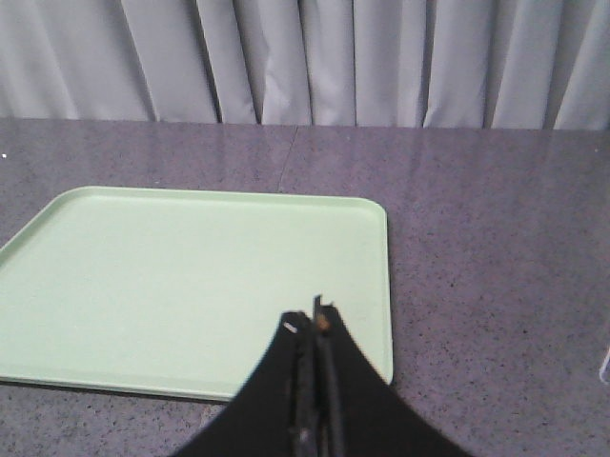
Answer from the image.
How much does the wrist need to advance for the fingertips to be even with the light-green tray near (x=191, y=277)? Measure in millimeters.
Approximately 287 mm
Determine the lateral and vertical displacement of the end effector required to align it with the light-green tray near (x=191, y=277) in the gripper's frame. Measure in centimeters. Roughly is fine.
Left by 11 cm; down by 13 cm
